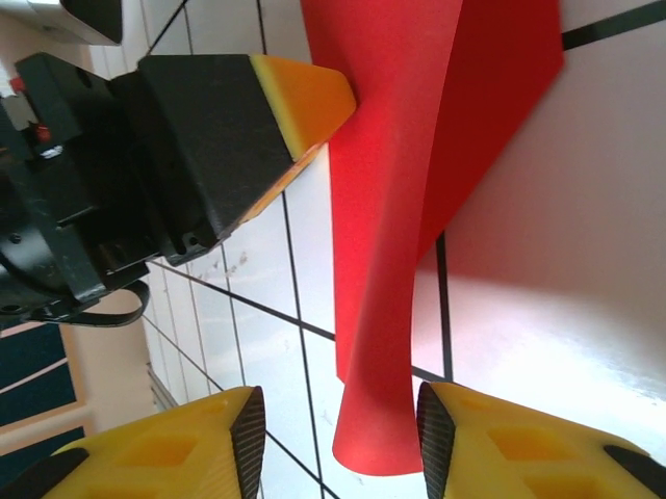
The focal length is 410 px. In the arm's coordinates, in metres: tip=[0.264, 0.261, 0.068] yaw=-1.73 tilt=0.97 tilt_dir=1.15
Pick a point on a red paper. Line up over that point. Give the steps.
Red paper: at (403, 51)
Spot straight below the gripper: (494, 337)
Gap right in the image ≈ -0.035 m
Gap up in the image ≈ 0.087 m
Image right, in the arm's axes = (cos(yaw), sin(yaw)) = (cos(-1.73), sin(-1.73)) = (-0.159, -0.987)
Image up, in the arm's axes = (-sin(yaw), cos(yaw)) = (0.987, -0.159)
Move = gap right * image right + gap up * image up = -0.035 * (-0.159, -0.987) + 0.087 * (0.987, -0.159) = (0.091, 0.021) m
New position = tip + move = (0.264, 0.261) + (0.091, 0.021) = (0.355, 0.282) m
Distance to move = sqrt(0.091^2 + 0.021^2) = 0.093 m
Lined up already (within 0.02 m)? 0.093 >= 0.02, so no
